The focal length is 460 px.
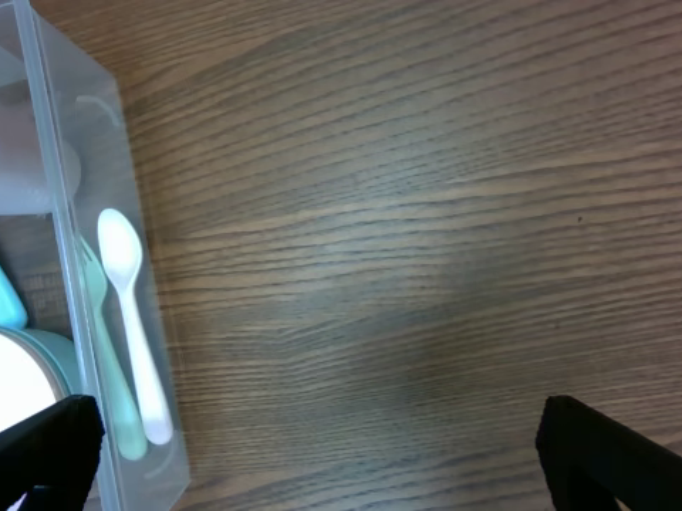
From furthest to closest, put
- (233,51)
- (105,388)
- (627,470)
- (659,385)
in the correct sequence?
(233,51) > (659,385) > (105,388) > (627,470)

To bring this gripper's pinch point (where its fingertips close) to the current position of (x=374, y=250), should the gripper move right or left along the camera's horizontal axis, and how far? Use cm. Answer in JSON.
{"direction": "right", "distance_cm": 2.7}

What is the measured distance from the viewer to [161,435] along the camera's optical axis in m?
0.29

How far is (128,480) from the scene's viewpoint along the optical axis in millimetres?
239

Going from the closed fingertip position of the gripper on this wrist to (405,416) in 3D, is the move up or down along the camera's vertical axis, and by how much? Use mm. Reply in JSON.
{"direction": "down", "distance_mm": 65}

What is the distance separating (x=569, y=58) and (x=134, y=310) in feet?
1.03

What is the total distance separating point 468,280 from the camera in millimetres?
285

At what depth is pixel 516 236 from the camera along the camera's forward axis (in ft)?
0.93

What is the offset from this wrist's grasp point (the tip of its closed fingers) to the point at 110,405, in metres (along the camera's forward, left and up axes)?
(0.131, 0.111, -0.042)

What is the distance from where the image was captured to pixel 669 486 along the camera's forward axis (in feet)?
0.21

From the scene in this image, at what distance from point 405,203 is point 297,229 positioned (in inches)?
2.78

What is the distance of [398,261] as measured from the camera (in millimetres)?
291

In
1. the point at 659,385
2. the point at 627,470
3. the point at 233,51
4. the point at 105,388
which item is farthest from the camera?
the point at 233,51

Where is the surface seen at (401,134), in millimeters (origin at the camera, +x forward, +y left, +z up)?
(292, -38, 76)

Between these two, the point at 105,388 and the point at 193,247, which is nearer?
the point at 105,388

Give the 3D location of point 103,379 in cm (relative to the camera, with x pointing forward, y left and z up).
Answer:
(22.2, 11.9, -6.2)

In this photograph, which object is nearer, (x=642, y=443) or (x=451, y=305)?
(x=642, y=443)

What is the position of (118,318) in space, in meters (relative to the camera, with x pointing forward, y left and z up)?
(0.265, 0.132, -0.037)

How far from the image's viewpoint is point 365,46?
0.30m

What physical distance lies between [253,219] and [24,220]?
6.94 inches

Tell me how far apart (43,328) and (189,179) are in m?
0.15

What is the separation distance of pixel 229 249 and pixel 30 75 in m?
0.14

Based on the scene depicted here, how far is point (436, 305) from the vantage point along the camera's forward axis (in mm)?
287

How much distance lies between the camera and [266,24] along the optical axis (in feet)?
1.00

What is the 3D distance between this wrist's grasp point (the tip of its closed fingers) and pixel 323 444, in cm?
21.7
